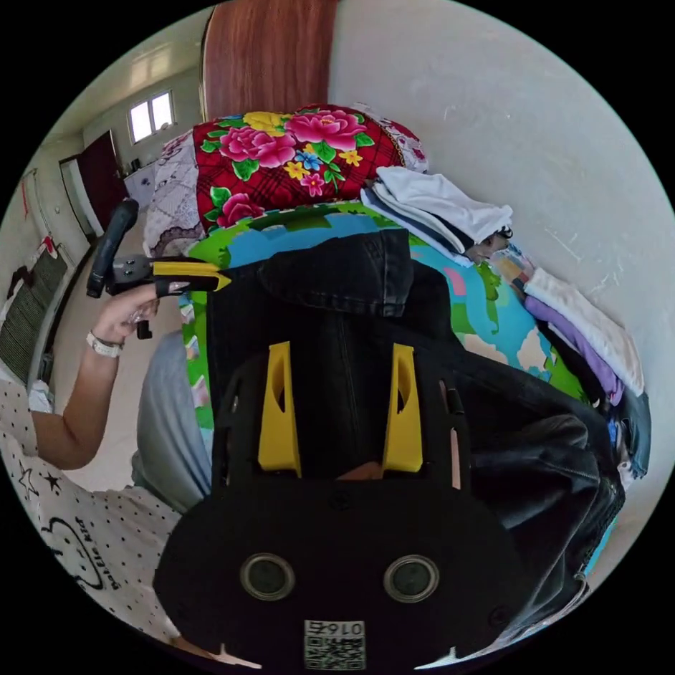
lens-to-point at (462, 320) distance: 324mm.
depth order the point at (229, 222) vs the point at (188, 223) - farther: The point at (229, 222).
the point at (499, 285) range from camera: 403mm.
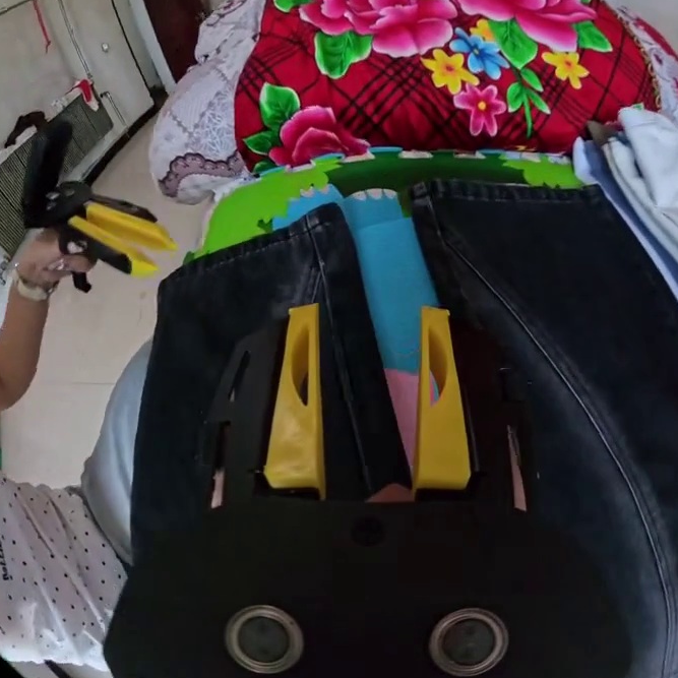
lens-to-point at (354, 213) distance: 284mm.
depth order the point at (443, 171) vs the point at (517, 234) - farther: The point at (443, 171).
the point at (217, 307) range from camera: 266mm.
